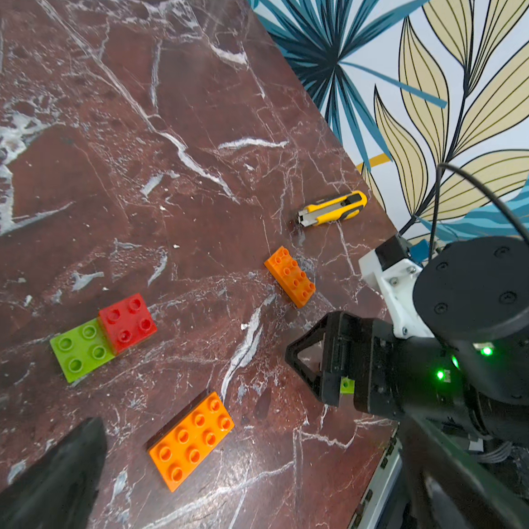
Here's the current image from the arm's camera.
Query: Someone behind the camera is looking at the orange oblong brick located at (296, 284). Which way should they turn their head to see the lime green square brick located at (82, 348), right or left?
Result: left
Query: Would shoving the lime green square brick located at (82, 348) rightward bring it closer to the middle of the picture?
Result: yes
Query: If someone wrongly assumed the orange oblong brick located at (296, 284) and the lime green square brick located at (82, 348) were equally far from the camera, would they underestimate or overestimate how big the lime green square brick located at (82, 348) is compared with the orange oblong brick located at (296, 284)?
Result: overestimate
